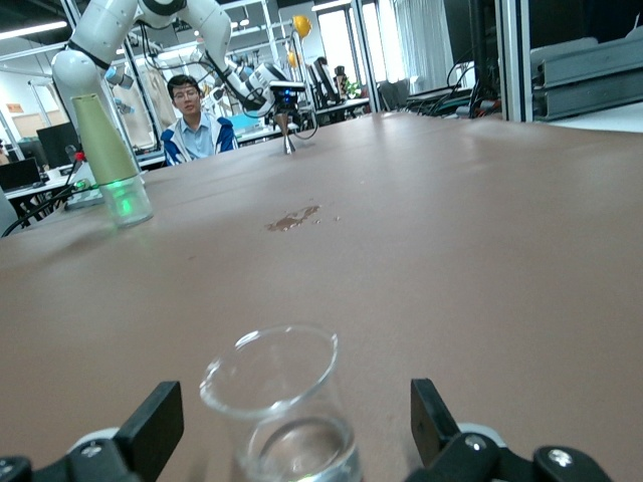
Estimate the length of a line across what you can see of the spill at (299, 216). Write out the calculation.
Real span ≈ 7.3 cm
Edges: (268, 229), (318, 209)
Span in pixels = sqrt((318 - 268)^2 + (229 - 209)^2) = 54 px
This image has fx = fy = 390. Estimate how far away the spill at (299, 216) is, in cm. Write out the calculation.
Depth = focal length * real span / span in pixels = 390 * 7.3 / 54 = 52.7 cm
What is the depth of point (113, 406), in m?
0.231
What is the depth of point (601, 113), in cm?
75.3
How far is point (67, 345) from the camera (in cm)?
32.0
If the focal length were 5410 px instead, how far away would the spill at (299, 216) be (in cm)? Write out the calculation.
Depth = focal length * real span / span in pixels = 5410 * 7.3 / 54 = 731.4 cm
